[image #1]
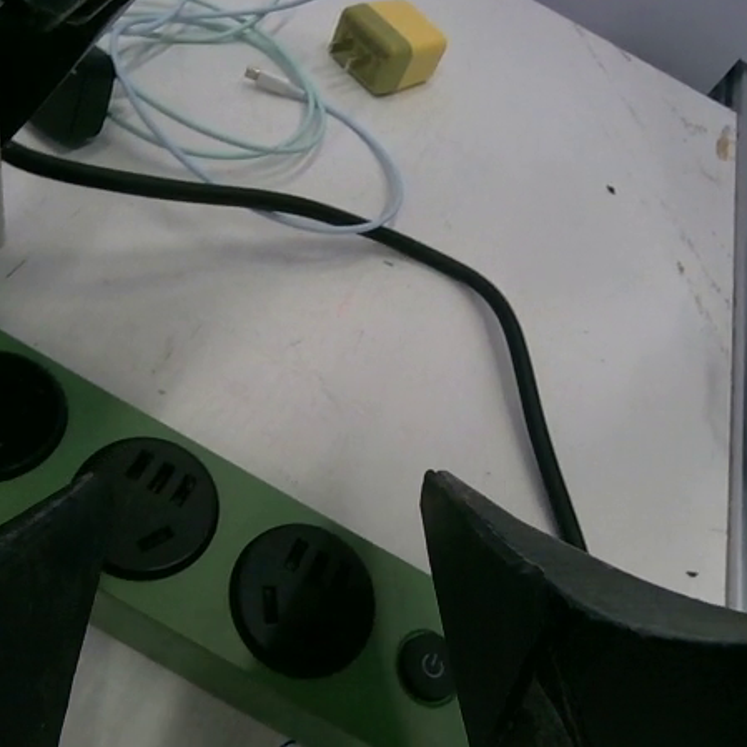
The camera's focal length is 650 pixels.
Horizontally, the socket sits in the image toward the left.
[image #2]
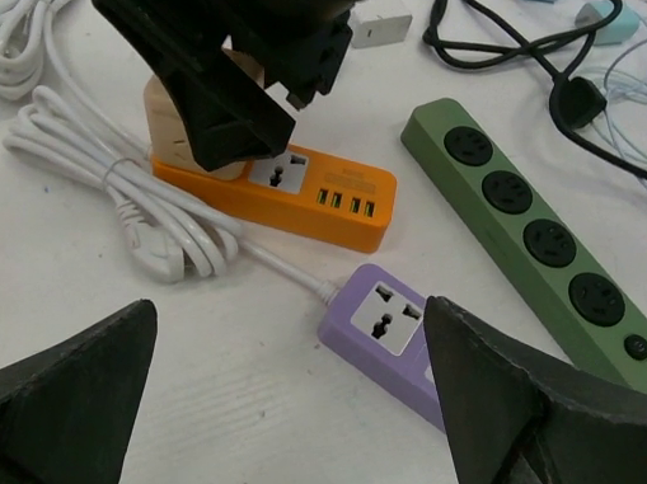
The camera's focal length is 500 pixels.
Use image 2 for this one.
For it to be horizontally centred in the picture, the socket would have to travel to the left.
